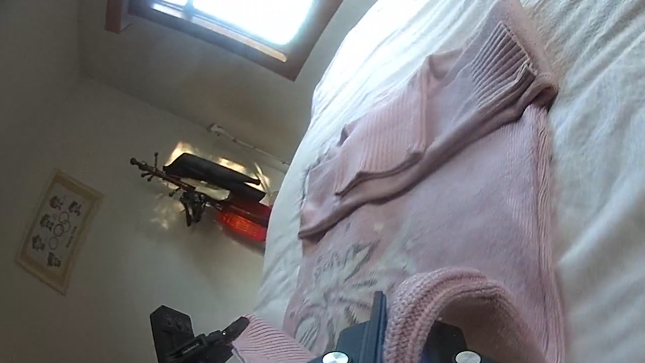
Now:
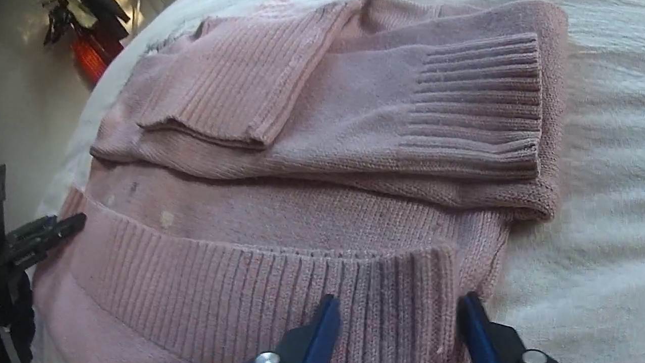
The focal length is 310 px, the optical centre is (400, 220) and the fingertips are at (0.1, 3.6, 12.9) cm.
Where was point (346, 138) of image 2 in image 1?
[456, 122]
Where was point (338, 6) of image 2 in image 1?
[417, 76]
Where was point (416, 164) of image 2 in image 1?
[489, 109]
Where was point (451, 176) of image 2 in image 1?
[506, 104]
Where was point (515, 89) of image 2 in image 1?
[508, 50]
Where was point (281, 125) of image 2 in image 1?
[425, 140]
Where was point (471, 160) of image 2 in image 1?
[508, 90]
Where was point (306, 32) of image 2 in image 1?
[410, 96]
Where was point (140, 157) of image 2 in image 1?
[346, 209]
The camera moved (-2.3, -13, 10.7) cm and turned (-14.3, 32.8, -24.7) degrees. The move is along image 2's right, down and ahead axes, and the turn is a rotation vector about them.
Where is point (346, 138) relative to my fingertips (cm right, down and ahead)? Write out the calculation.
Same point in image 1: (456, 122)
Lens distortion: small
Corrected for the turn = (456, 122) rotated by (14.3, -32.8, 24.7) degrees = (335, 22)
Shift in y = 22 - 138 = -116 px
Pixels from centre = 22 - 220 = -198 px
Depth = (focal length × move down - pixels from centre × move ahead) / shift = (310 × (-13) - (-198) × 10.7) / (-116) = (-4030 - (-2118.6)) / (-116) = -1911.4 / (-116) = 16.5 cm
Right of the camera ≈ -3.0 cm
Down from the camera ≈ -4.5 cm
From the fingertips = (right, down, depth) - fingertips = (-3.0, -4.5, 16.5) - (0.1, 3.6, 12.9) = (-3.1, -8.1, 3.6) cm
Is that point where the fingertips would close? no
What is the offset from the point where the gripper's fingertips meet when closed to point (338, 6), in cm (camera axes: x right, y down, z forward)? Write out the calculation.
Same point in image 1: (417, 76)
Lens distortion: too large to triangulate
Estimated depth ≈ 21.5 cm
Right of the camera ≈ -5.4 cm
Down from the camera ≈ -18.3 cm
From the fingertips = (right, down, depth) - fingertips = (-5.4, -18.3, 21.5) - (0.1, 3.6, 12.9) = (-5.5, -21.9, 8.6) cm
Is that point where the fingertips would close? no
